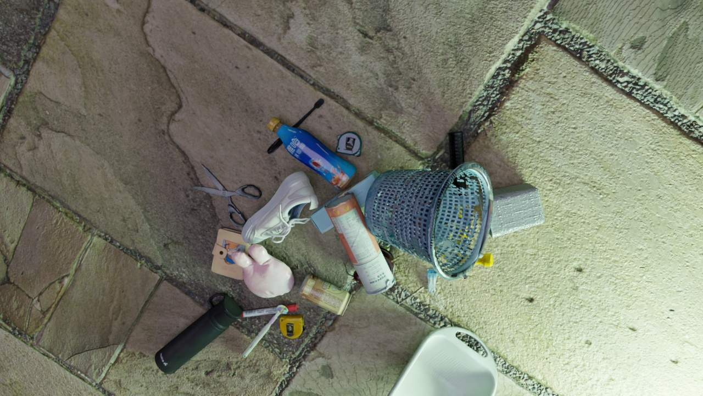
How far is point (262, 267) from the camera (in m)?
1.15
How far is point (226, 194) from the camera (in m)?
1.18
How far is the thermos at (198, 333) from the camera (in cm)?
125.0
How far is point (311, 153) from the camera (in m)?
1.08
